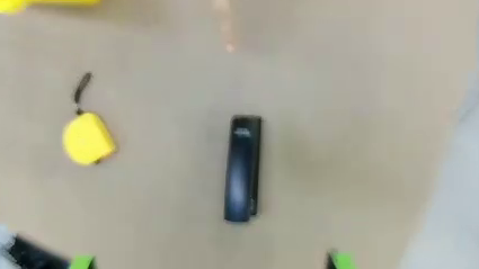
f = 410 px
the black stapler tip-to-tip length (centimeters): 11.5
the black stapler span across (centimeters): 3.4
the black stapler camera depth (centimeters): 42.7
